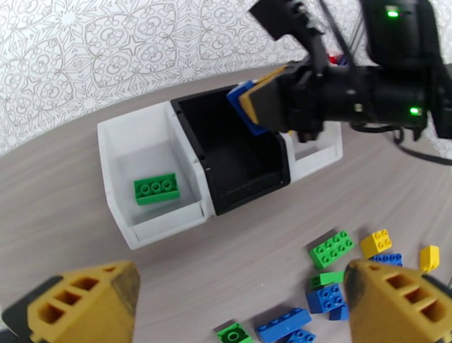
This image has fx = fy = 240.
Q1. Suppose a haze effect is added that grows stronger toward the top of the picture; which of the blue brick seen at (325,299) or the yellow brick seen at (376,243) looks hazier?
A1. The yellow brick

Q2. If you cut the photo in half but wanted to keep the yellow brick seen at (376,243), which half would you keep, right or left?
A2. Right

